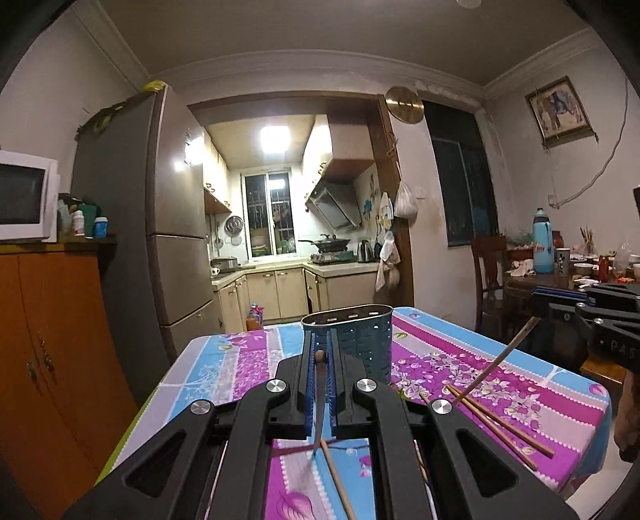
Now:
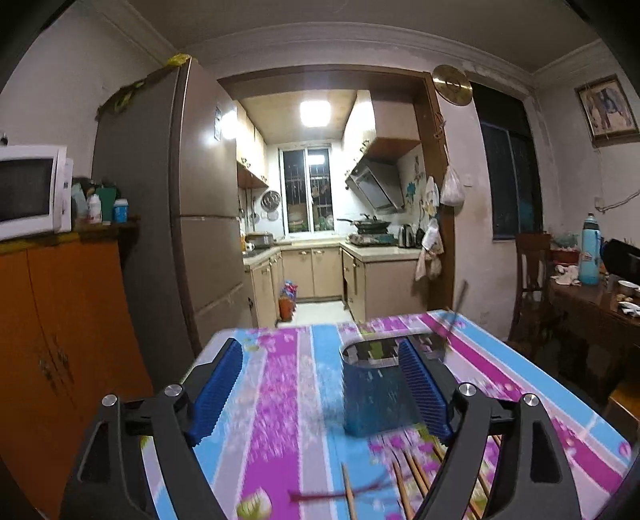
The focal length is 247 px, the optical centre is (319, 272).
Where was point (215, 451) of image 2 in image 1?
hidden
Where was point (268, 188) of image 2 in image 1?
[231, 213]
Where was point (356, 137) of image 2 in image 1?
[314, 160]
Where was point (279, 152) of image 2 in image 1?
[241, 178]
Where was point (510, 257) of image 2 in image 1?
[467, 261]
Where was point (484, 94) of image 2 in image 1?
[435, 111]
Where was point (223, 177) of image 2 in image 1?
[193, 199]
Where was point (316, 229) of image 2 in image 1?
[279, 252]
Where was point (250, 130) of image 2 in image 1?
[214, 156]
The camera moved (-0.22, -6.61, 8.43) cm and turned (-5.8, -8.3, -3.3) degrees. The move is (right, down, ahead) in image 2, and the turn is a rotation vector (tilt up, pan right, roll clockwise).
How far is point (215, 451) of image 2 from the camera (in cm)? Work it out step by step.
In image 1: hidden, so can't triangulate
Depth by eye ≈ 27.3 cm
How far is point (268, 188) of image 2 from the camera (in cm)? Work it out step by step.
In image 1: (231, 213)
Lens distortion: small
With the camera's turn undone = (231, 213) rotated by (5.8, 8.3, 3.3) degrees = (272, 185)
Shift in x = 272 − 268 = 4 px, too small to triangulate
Depth by eye ≈ 342.4 cm
